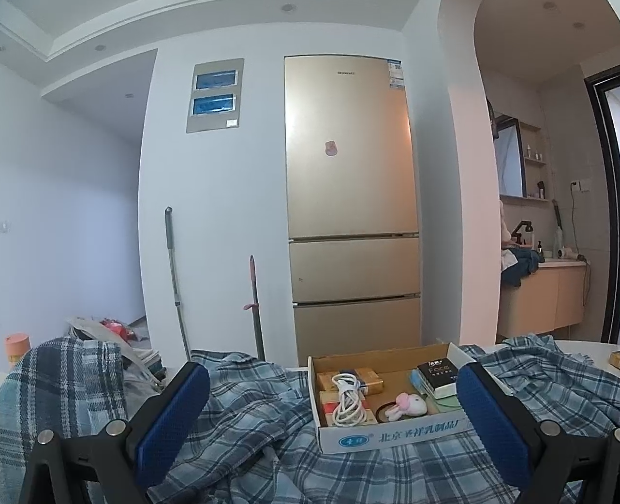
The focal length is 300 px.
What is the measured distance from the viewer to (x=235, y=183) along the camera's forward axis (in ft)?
5.221

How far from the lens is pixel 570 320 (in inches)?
49.97

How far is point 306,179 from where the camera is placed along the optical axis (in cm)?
110.6

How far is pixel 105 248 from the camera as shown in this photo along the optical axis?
8.841ft

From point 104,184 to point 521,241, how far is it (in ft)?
12.707

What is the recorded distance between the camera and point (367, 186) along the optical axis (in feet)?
3.663

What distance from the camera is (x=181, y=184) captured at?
1575 millimetres

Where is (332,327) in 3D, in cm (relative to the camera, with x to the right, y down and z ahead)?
(8.8, 29.3, 112.6)

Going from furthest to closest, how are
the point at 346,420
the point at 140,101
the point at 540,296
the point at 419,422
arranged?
1. the point at 140,101
2. the point at 540,296
3. the point at 346,420
4. the point at 419,422

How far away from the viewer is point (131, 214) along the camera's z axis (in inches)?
124.91

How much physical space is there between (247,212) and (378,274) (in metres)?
0.825

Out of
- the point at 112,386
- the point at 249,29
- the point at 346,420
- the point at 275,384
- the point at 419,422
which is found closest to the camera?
the point at 112,386

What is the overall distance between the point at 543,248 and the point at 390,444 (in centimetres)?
213.0

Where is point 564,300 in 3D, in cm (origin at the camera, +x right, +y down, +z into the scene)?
(148.0, 25.0, 124.6)

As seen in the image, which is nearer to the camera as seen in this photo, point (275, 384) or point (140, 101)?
point (275, 384)

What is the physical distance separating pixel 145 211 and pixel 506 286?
204.1 cm

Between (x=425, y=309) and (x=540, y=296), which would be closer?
(x=540, y=296)

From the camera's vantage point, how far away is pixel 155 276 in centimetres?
158.3

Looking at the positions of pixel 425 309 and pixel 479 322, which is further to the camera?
pixel 425 309

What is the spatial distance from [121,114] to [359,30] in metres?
2.449

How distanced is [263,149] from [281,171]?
16.7cm

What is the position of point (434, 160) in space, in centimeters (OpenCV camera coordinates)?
(65.1, -50.1, 144.3)

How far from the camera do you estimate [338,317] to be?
1.125 m
